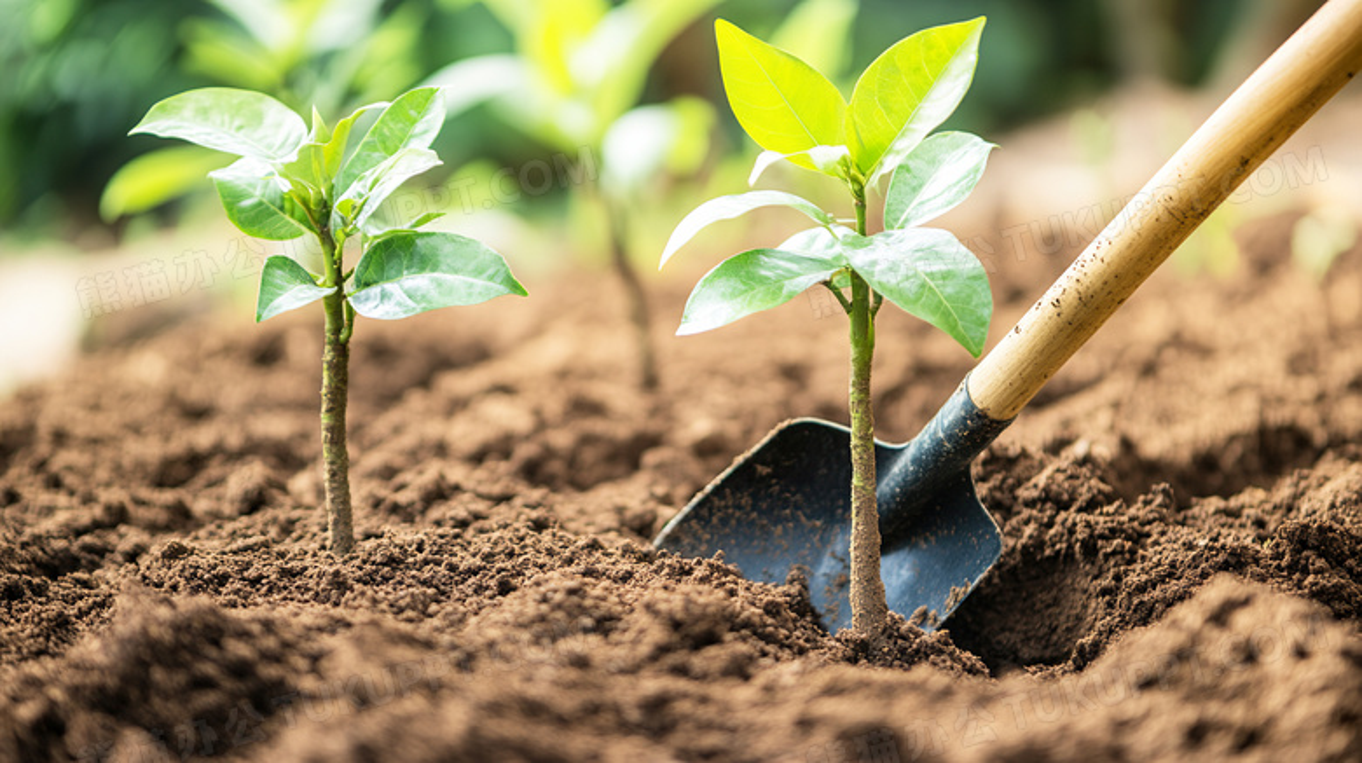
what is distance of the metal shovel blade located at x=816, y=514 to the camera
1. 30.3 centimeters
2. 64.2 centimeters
2
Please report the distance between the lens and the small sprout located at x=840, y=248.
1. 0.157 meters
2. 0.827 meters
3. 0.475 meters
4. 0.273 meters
3
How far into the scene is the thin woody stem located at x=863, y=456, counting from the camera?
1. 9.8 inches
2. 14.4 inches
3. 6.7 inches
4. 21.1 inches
4
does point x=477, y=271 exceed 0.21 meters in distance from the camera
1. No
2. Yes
2
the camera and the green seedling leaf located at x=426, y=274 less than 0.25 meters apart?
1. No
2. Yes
1
